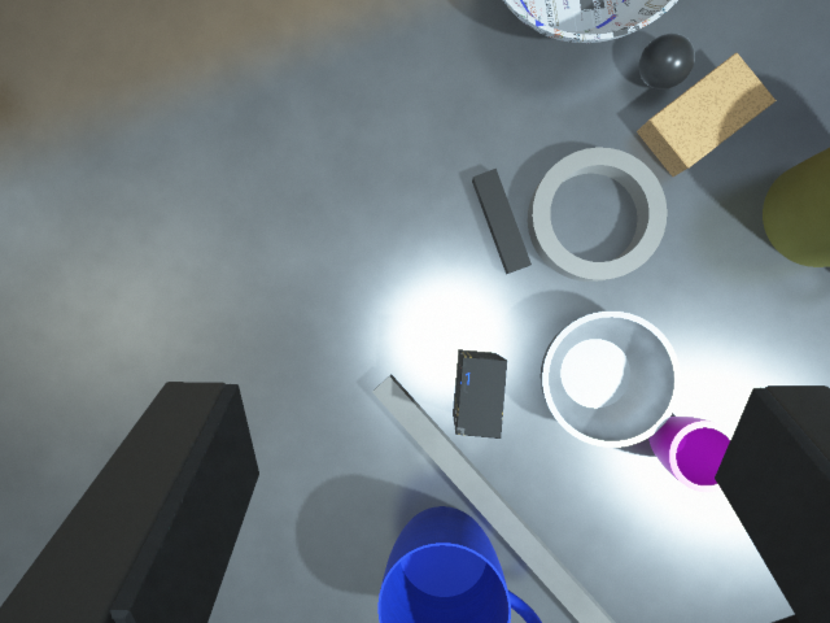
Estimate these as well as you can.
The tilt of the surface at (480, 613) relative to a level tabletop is 85 degrees.
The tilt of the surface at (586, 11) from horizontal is 0 degrees.
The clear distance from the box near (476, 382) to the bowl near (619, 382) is 31 mm.
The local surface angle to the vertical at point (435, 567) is 90 degrees.
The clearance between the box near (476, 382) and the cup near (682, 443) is 121 mm.
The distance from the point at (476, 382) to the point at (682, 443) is 197 mm.
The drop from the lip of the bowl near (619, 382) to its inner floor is 38 mm.
